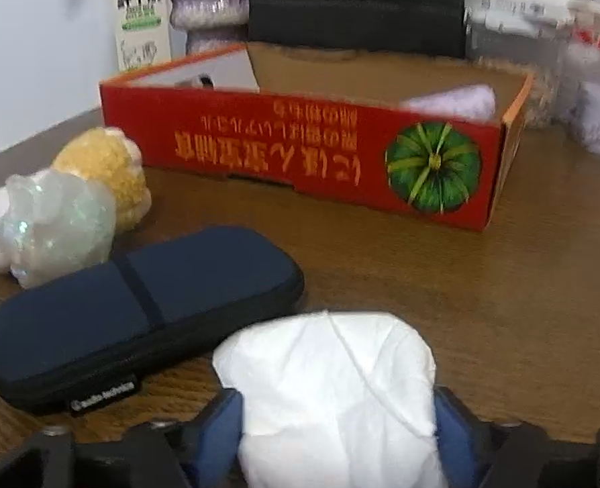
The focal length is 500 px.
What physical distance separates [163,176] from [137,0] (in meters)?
0.33

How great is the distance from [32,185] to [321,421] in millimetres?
178

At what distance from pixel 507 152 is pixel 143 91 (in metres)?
0.27

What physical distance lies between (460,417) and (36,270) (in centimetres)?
18.8

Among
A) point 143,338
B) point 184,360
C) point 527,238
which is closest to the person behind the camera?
point 143,338

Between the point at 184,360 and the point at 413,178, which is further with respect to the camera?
the point at 413,178

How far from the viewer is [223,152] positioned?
1.170 ft

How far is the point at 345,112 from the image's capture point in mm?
295

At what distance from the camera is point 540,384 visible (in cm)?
18.0

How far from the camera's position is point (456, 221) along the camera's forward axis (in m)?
0.29

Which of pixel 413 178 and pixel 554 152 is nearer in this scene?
pixel 413 178

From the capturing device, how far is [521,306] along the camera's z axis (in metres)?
0.23

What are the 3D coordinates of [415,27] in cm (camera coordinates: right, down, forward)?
(12.1, -23.7, 49.6)

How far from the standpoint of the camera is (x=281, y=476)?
11.2cm

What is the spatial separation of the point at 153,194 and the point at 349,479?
28.7 cm

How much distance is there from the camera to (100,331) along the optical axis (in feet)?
0.57

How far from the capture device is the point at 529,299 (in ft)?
0.76

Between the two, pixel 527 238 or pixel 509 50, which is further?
pixel 509 50

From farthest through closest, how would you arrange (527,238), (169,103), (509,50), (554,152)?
1. (509,50)
2. (554,152)
3. (169,103)
4. (527,238)

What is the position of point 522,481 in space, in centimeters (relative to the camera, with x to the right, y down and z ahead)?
(3.5, 3.7, 6.7)

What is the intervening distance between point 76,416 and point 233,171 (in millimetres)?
227

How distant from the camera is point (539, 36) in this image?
17.63 inches

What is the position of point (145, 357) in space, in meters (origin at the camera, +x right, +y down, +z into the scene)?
(-0.058, 0.041, 0.176)
